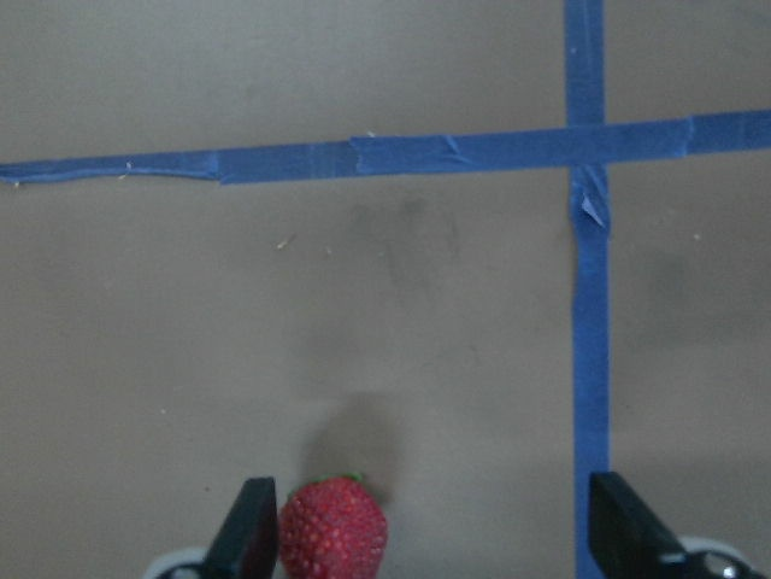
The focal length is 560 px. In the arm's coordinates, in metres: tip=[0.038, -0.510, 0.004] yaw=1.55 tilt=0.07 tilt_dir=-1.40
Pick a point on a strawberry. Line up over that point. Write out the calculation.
Strawberry: pixel (333, 525)
Where the gripper would land: (429, 479)
Error right in the image: about -0.025 m
Error up in the image: about -0.001 m
Image right, in the arm's axes = (cos(yaw), sin(yaw)) = (cos(1.55), sin(1.55)) = (0.021, 1.000)
Image up, in the arm's axes = (-sin(yaw), cos(yaw)) = (-1.000, 0.021)
Move = error right * image right + error up * image up = -0.025 * (0.021, 1.000) + (-0.001) * (-1.000, 0.021) = (0.000, -0.025) m
Target = tip + move = (0.038, -0.510) + (0.000, -0.025) = (0.038, -0.535) m
Length of the move = sqrt(0.000^2 + (-0.025)^2) = 0.025 m
Already lined up (within 0.02 m)? 0.025 >= 0.02, so no
